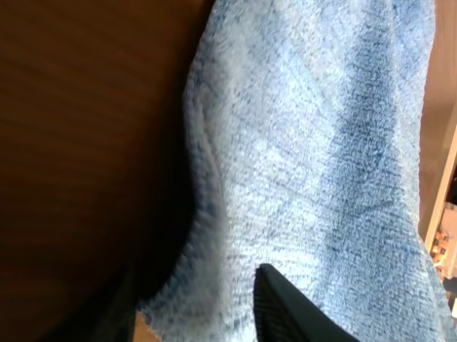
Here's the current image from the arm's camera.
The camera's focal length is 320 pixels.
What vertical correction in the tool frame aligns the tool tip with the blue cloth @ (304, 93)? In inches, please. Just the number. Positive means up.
+1.5
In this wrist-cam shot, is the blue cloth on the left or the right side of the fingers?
right
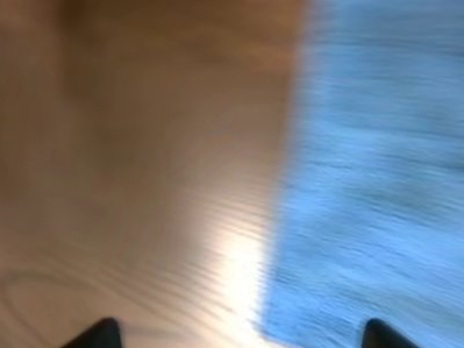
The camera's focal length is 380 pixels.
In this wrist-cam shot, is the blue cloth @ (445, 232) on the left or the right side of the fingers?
right
